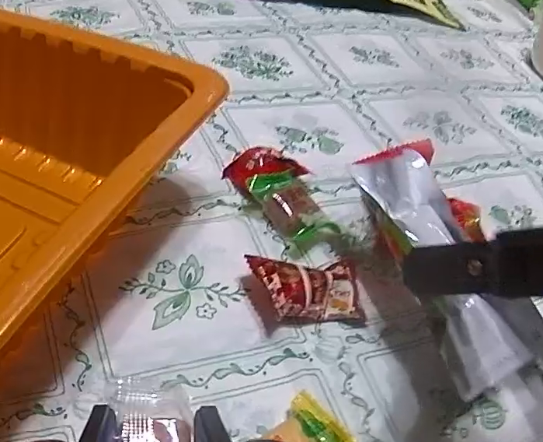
Distance of the yellow-green candy seen at (317, 428) from the lens? Report lengths in centimeters. Reply in plain English.

About 20.0 centimeters from the camera.

Identify the one closer to the camera: the spot at pixel (189, 12) or the spot at pixel (353, 218). Reply in plain English.

The spot at pixel (353, 218) is closer.

Estimate the camera's range to the orange tray seen at (95, 58). Report lengths in centimeters. Reply in plain English.

Depth: 25.2 centimeters.

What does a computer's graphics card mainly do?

It processes and produces the images shown on the screen.

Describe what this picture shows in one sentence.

An orange tray sits beside several small wrapped sweets and a silver packet on a white cloth with a green floral pattern, with dark gripper parts at the edges.

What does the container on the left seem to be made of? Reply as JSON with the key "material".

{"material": "plastic"}

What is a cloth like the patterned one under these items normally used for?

Covering and protecting a table

If I'm looking through this camera, how far away is the spot at pixel (85, 40)? Report lengths in centimeters. Reply in plain English.

Estimated at 25.3 centimeters.

